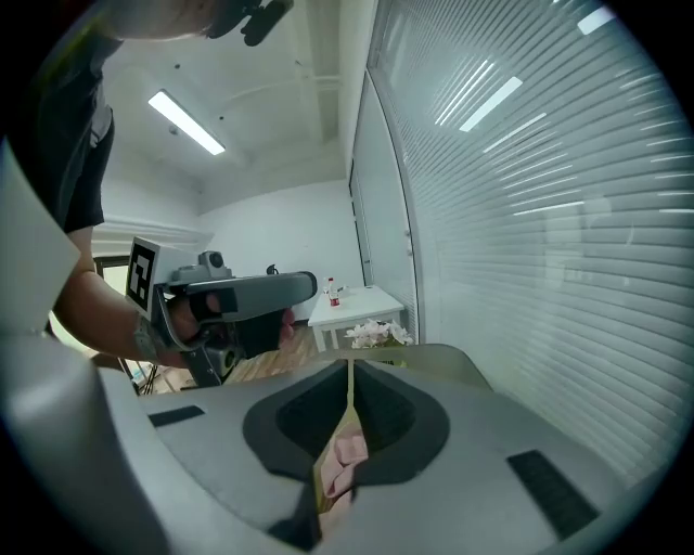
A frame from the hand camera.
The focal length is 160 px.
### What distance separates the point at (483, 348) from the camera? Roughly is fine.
40 cm

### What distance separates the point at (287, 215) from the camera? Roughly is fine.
266 cm

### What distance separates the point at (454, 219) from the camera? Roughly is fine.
46 cm

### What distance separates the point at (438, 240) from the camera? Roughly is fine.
58 cm

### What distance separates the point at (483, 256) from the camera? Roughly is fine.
38 cm

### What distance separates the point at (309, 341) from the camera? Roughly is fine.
228 cm

